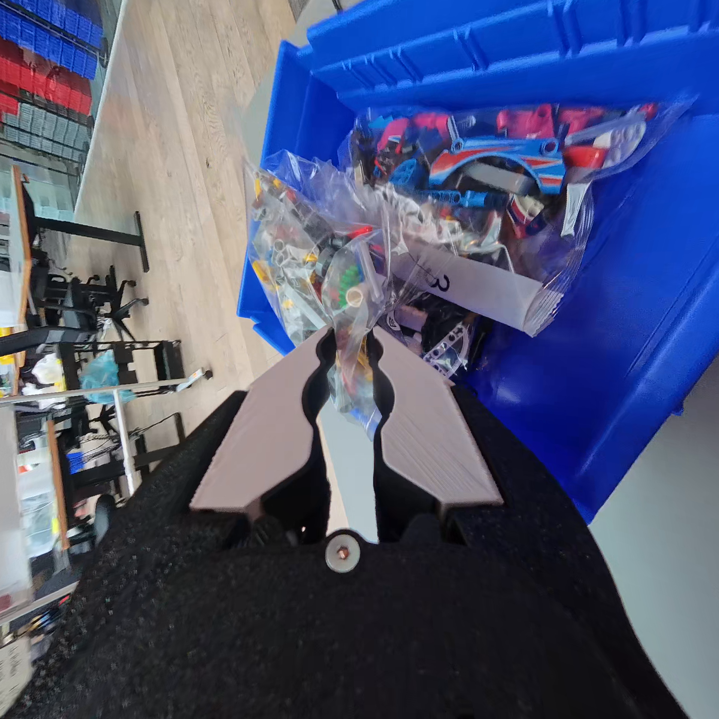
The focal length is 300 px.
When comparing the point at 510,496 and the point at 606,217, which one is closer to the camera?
the point at 510,496

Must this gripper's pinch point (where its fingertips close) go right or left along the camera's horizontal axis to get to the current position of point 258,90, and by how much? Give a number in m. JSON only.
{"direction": "left", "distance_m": 0.147}

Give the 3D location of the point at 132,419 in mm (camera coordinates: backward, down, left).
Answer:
(-3284, 658, 2476)

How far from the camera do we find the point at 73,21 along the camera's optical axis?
291.2cm

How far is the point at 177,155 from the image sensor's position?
7.040 feet

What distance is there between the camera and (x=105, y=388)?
5.698 ft

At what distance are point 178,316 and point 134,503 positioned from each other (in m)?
2.690

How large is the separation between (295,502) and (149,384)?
2.308 meters

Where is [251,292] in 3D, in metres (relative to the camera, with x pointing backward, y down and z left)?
(-0.285, -0.063, 0.102)

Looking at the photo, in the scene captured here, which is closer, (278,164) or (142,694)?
(142,694)

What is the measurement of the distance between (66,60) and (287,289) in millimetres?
5163

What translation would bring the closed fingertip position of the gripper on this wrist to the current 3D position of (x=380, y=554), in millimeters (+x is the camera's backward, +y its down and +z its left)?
(101, 48, -4)

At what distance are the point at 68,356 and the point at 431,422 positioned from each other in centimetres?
253.0

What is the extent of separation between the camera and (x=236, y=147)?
167.3cm

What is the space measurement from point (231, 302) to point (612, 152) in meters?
1.918

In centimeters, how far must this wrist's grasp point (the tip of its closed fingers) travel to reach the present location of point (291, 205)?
7.3

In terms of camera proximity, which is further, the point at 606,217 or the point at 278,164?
the point at 278,164

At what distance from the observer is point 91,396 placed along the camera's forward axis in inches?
73.22

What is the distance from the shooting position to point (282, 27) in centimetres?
136.3

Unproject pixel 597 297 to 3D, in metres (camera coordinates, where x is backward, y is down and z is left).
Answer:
(-0.180, -0.037, -0.141)

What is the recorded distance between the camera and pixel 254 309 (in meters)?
0.294

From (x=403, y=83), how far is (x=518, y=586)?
276mm

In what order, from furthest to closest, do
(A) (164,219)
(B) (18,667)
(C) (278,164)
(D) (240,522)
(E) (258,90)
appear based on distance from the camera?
(A) (164,219) → (B) (18,667) → (E) (258,90) → (C) (278,164) → (D) (240,522)

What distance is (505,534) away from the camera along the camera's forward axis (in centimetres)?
5.8

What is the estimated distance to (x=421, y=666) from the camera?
4.0cm

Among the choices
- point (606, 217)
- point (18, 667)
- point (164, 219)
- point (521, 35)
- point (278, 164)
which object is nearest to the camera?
point (521, 35)

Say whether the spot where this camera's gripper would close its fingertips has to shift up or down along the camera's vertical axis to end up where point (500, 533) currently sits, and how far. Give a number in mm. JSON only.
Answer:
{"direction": "down", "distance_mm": 48}
